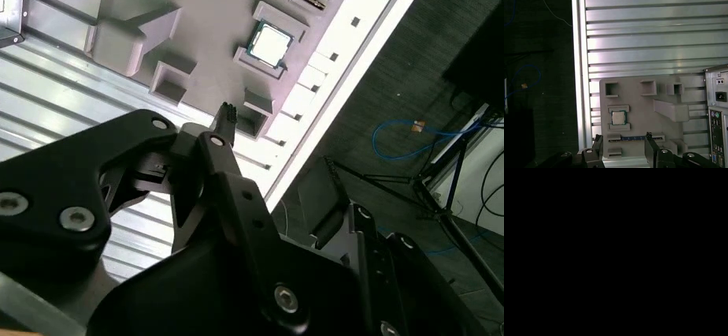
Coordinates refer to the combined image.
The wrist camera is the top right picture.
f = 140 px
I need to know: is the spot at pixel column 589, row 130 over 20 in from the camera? No.
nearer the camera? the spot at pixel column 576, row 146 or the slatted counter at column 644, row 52 The slatted counter at column 644, row 52.
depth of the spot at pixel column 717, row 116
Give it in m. 0.34 m.
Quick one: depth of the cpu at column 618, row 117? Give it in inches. 14 in.
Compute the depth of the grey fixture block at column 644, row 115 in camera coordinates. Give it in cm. 37 cm.
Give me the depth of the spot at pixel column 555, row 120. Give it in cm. 120 cm.
